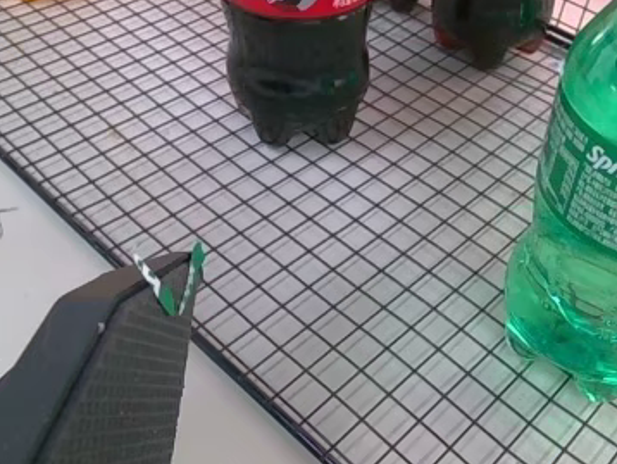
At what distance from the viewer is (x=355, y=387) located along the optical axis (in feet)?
0.739

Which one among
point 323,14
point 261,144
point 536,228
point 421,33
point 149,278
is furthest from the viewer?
point 421,33

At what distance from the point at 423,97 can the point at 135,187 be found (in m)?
0.146

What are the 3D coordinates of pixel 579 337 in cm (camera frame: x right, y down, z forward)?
(8.5, 3.3, 20.5)

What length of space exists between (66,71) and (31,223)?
10.6 cm

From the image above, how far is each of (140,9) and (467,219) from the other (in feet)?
0.763

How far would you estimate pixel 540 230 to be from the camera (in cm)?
19.5

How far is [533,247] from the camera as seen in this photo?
0.206 metres

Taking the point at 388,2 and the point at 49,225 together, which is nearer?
the point at 49,225

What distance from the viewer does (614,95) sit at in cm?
14.9

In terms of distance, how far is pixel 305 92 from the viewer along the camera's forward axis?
0.918 ft

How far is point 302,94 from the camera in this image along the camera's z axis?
280 mm

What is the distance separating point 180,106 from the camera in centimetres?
33.1

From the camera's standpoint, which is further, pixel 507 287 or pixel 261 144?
pixel 261 144

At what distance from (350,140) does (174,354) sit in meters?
0.232

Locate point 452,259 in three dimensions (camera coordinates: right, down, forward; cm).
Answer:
(5.7, 1.1, 26.5)

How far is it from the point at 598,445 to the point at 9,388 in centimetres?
19.5

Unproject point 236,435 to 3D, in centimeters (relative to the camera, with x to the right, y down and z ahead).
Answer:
(-2.2, 6.3, 21.3)

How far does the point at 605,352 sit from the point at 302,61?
156 mm

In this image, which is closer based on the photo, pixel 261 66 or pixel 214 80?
pixel 261 66

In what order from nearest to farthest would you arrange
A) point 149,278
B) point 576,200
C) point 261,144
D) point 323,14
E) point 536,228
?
point 149,278
point 576,200
point 536,228
point 323,14
point 261,144

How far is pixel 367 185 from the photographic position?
29.4 cm

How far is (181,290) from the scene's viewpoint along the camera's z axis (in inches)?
3.85
